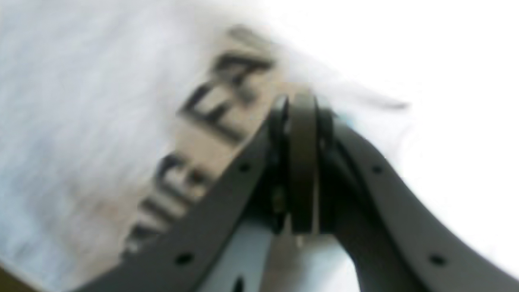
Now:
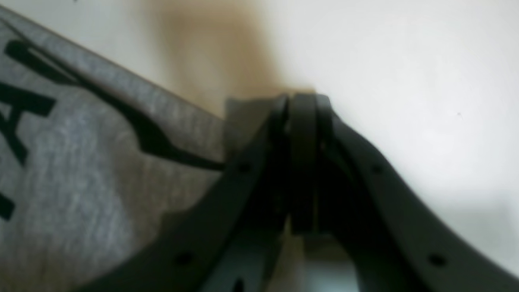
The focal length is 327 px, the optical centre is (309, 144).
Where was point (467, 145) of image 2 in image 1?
out of view
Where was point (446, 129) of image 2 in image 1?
out of view
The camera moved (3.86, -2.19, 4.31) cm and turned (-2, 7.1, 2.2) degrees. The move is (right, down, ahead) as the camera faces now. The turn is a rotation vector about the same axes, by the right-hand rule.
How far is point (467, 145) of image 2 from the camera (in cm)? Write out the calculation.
In image 1: out of view, so can't triangulate
Depth ≈ 11.3 cm
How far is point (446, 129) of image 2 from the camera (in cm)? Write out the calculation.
In image 1: out of view, so can't triangulate
Depth ≈ 11.3 cm
